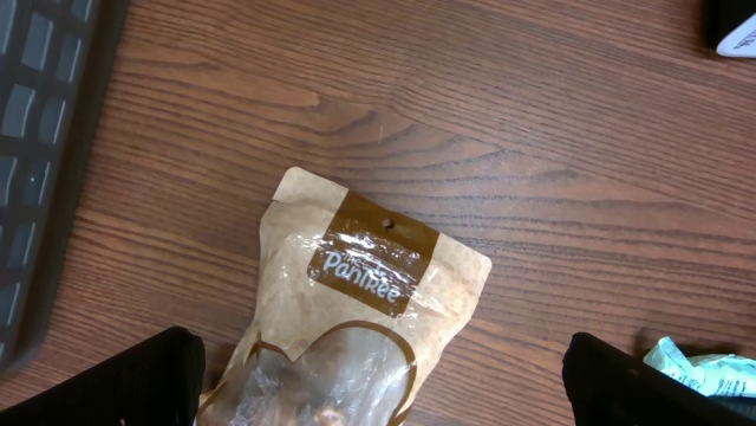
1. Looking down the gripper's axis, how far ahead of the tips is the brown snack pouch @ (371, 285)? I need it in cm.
13.4 cm.
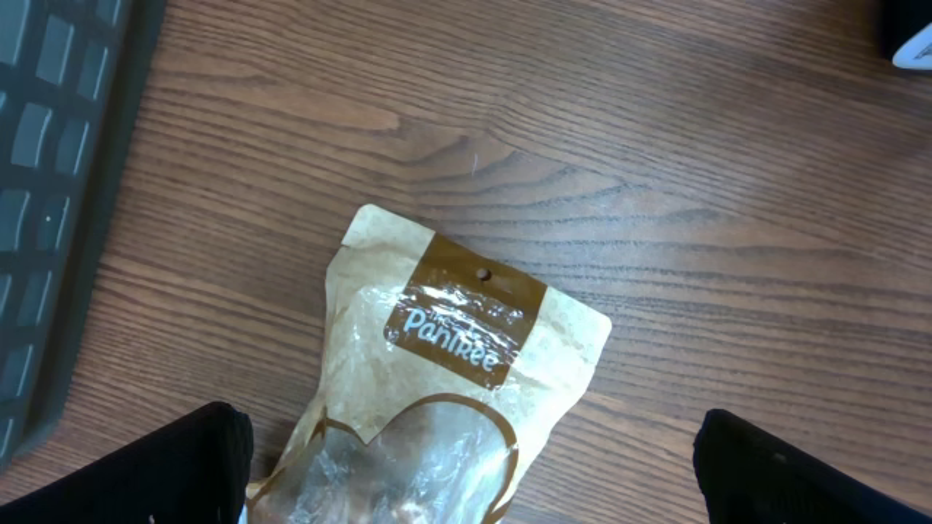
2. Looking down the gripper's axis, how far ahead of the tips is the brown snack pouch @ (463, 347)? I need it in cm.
13.6 cm.
